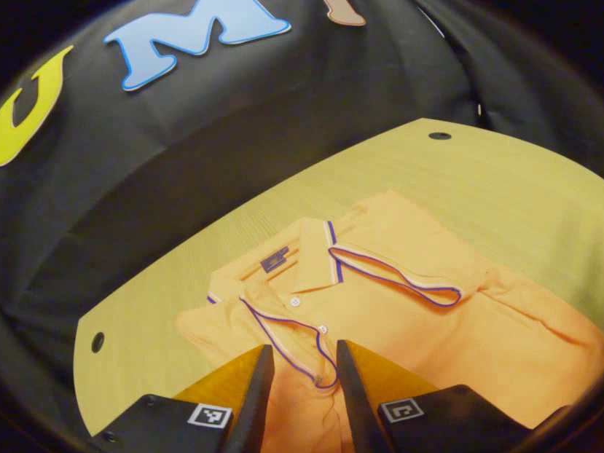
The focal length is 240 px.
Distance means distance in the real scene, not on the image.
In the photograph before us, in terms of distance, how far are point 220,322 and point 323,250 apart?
0.146 meters

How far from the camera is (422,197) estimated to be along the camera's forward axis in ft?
0.957

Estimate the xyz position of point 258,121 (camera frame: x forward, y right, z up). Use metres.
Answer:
(0.436, -0.089, 0.249)

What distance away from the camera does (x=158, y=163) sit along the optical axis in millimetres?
375

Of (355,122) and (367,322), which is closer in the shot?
(367,322)

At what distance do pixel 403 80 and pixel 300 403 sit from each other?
0.843 meters

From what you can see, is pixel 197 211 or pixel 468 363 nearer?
pixel 468 363

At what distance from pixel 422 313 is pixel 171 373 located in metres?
0.261

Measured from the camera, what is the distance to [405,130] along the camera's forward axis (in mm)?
547

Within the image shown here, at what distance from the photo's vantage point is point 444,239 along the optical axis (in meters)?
0.208

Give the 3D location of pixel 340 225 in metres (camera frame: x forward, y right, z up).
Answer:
(0.279, 0.047, 0.002)

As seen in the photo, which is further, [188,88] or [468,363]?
[188,88]

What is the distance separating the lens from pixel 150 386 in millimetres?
159

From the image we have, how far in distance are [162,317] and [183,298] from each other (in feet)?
0.146

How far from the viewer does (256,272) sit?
0.269 metres

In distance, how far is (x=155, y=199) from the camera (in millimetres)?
404

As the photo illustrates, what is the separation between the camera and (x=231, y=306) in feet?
0.762

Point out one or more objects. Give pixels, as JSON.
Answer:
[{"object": "shirt", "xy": [489, 341]}]
